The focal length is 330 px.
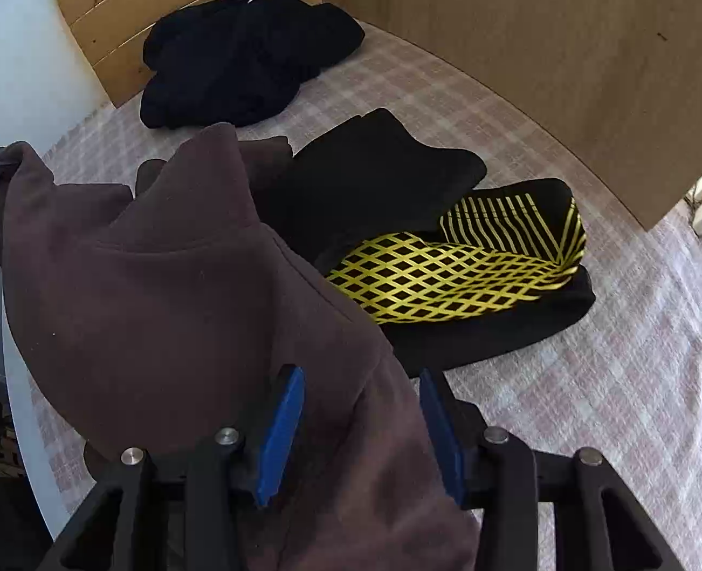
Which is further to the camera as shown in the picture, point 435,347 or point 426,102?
point 426,102

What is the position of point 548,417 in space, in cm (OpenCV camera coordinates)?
(12.2, 8.2, 16.8)

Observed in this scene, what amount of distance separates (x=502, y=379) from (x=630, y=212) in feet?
0.635

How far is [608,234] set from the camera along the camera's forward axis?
20.5 cm

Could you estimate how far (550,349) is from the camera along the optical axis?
184 millimetres

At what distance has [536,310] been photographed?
0.179 m

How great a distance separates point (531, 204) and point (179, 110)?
12.99 inches

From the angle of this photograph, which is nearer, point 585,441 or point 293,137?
point 585,441

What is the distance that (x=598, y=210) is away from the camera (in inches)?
8.40

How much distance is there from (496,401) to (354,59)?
36.5 cm

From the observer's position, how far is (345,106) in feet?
0.927

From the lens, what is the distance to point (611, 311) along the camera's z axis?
18.5 cm

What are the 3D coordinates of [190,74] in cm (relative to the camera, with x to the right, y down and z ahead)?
(-16.4, -21.4, 25.7)

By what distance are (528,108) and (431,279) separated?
21.1cm

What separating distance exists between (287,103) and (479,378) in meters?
0.299

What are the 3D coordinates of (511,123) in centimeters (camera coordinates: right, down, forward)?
(14.8, -14.9, 25.4)

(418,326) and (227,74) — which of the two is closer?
(418,326)

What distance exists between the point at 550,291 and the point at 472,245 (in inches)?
2.25

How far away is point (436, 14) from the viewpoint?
256 mm

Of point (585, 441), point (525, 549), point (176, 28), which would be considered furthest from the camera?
point (176, 28)

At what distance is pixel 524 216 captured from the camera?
0.191 m

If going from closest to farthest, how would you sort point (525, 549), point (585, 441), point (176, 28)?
point (525, 549) < point (585, 441) < point (176, 28)

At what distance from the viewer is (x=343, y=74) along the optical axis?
0.304 meters
